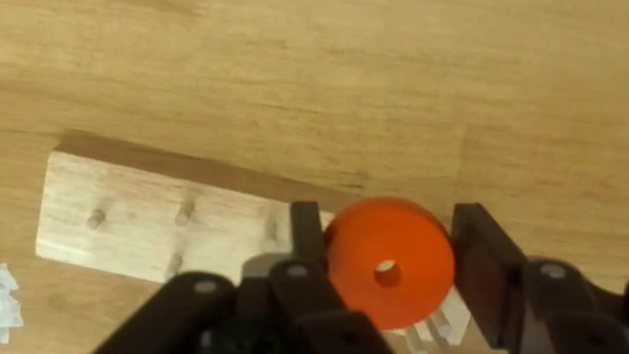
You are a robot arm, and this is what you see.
### Find how much deeper the surface at (543, 65) is than the surface at (434, 250) in this image. Report lengths in mm. Number only.
137

### Find how much deeper the surface at (11, 299) is than the surface at (559, 286) in this image. Report lengths in mm. Number only.
183

### Estimate the real-world distance between the surface at (182, 183) and the platform at (134, 203). Report lengths in mm. Number only.
25

### So how far is the surface at (11, 299) from the surface at (434, 250), in mm? Number only.
240

### does the surface at (574, 274) sit closer to the lens than the surface at (182, 183) does
(Y/N)
Y.

### What is the distance between the camera and the platform at (134, 203), in mm? Number only.
288

### Depth of the surface at (437, 79) from the viewer, in mm? Number only.
295

### Not the pixel distance, the real one: how far is the surface at (574, 274) from the surface at (543, 65), in mm? Number only.
192

